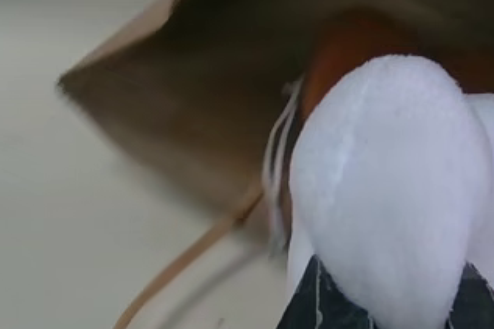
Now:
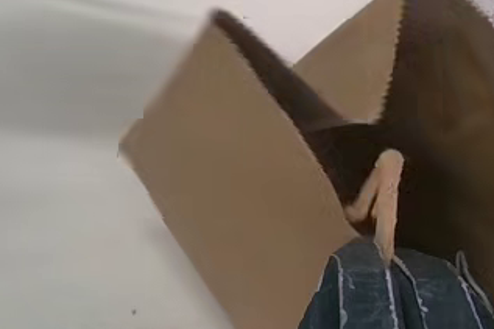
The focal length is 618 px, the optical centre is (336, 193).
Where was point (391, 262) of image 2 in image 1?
on the gripper
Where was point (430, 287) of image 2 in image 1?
on the gripper
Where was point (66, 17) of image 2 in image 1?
out of view
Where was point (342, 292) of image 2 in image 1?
on the gripper
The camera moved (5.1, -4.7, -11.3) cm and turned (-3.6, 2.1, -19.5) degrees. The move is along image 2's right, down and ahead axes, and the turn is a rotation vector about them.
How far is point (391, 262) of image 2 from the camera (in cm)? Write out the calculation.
Match in image 1: it moves with the camera, so can't triangulate
Estimated depth ~ 8.0 cm
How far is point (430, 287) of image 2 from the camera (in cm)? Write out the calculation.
Match in image 1: it moves with the camera, so can't triangulate
Estimated depth ~ 7.5 cm
